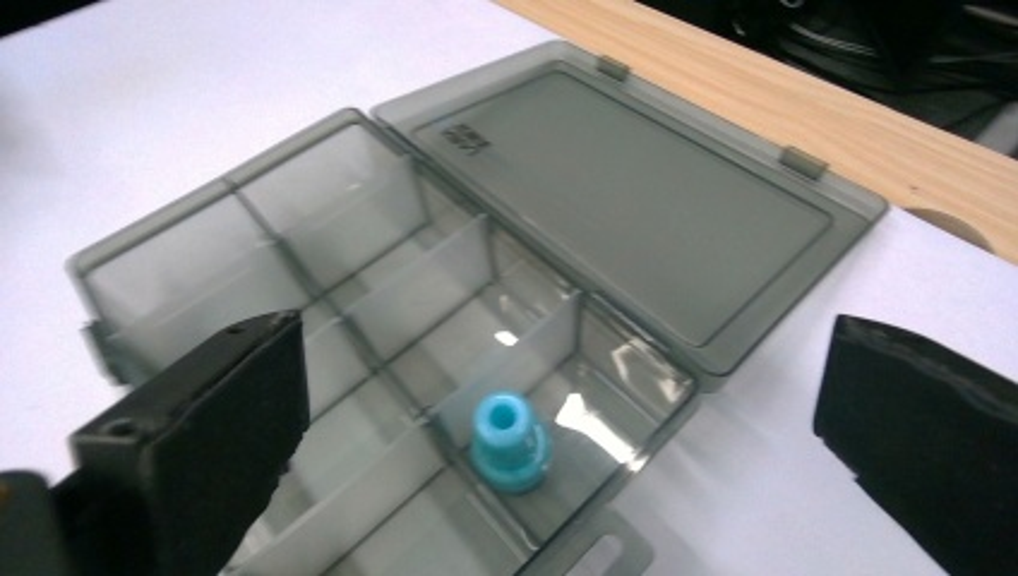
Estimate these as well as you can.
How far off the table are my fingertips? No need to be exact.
9 centimetres

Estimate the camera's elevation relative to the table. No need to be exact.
19 centimetres

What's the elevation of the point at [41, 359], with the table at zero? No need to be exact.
0 centimetres

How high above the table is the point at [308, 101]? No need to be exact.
0 centimetres

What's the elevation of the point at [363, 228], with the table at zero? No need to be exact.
2 centimetres

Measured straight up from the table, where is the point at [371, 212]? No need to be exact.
3 centimetres

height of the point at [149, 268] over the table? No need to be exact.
3 centimetres

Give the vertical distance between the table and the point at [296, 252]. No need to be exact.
3 centimetres

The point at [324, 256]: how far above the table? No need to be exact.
2 centimetres

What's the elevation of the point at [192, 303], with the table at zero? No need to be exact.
4 centimetres

